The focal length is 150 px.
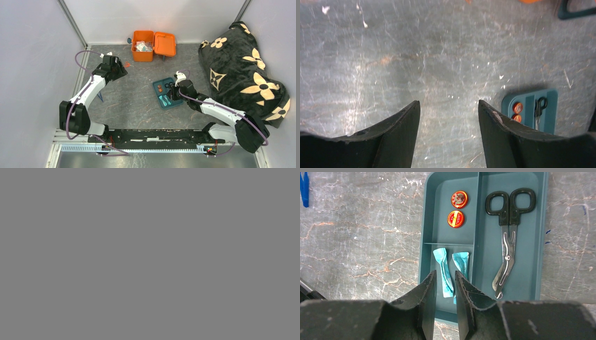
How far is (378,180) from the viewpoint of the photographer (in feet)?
0.960

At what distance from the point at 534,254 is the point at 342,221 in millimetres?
377

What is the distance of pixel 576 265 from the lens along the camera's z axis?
0.577 ft

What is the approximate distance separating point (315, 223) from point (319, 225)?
0.71 inches

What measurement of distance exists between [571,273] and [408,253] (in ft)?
0.762

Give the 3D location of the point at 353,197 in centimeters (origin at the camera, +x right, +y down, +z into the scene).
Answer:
(-19.9, -12.6, 31.7)

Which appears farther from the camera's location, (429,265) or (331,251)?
(331,251)

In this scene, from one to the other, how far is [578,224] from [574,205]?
0.079 ft

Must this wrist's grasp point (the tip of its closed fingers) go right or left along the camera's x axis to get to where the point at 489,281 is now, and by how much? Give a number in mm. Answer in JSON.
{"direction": "right", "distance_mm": 60}

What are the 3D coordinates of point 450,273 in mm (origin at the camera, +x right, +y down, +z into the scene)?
(5, 26, 231)

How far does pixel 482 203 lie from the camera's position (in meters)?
0.217

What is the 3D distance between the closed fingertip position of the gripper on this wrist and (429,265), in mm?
94

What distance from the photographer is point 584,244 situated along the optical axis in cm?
17.4

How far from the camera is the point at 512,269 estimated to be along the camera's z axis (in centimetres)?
20.0

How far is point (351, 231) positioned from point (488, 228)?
281 millimetres

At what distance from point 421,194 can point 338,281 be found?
264 mm

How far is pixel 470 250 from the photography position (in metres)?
0.222

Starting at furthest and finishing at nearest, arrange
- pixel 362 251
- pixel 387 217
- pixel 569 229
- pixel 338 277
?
pixel 338 277
pixel 362 251
pixel 387 217
pixel 569 229

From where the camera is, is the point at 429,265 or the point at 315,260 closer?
the point at 429,265

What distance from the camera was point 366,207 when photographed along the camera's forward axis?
303 mm

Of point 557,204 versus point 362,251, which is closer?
point 557,204

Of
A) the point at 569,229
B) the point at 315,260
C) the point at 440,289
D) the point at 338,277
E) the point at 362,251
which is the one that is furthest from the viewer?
the point at 315,260

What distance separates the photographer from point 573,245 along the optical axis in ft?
0.583

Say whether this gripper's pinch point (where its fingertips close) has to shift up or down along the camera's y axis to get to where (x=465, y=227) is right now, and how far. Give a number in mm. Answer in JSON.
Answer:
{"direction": "up", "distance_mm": 60}

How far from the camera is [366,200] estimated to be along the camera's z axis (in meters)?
0.304

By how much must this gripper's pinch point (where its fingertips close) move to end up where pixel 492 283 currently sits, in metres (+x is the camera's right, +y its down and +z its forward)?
(0.064, 0.020, 0.058)

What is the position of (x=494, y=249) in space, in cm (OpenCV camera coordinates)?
(6.6, -1.0, 20.9)
